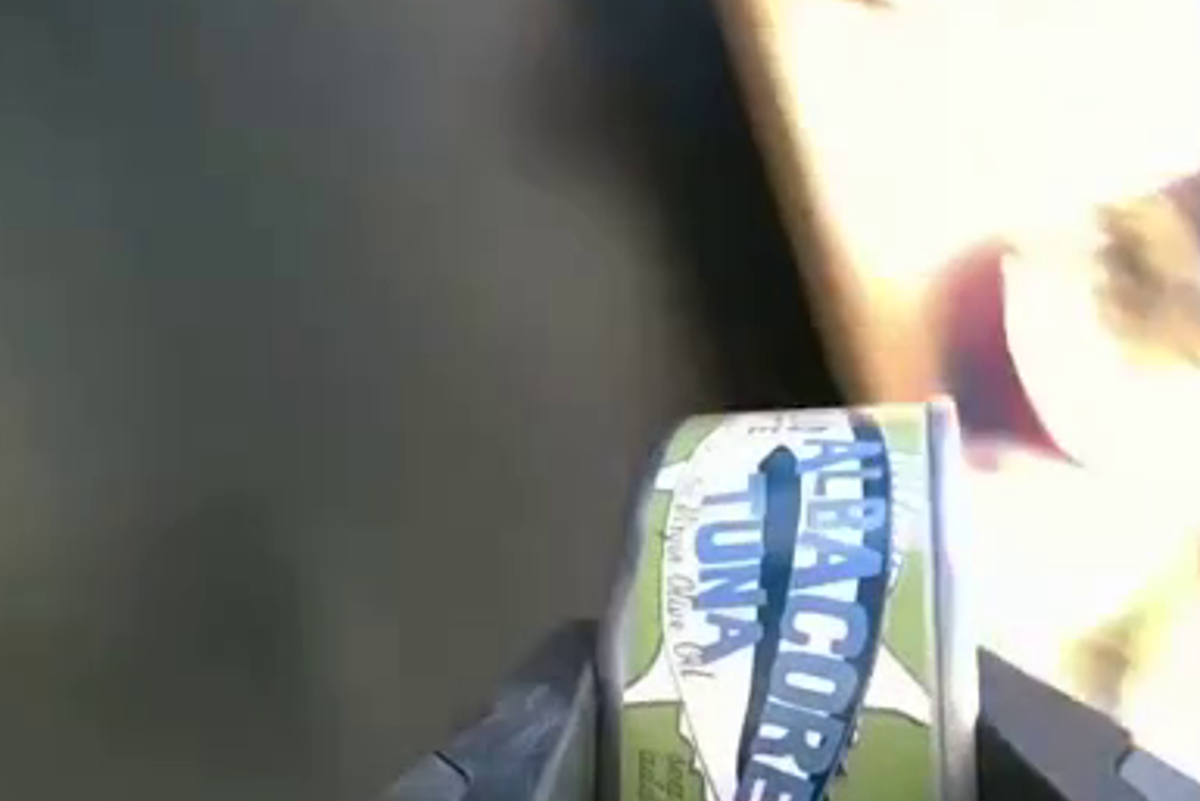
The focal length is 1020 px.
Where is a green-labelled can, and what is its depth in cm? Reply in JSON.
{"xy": [783, 649], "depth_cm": 8.3}
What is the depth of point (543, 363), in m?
0.266
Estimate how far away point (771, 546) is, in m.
0.091
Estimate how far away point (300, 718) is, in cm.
22.2
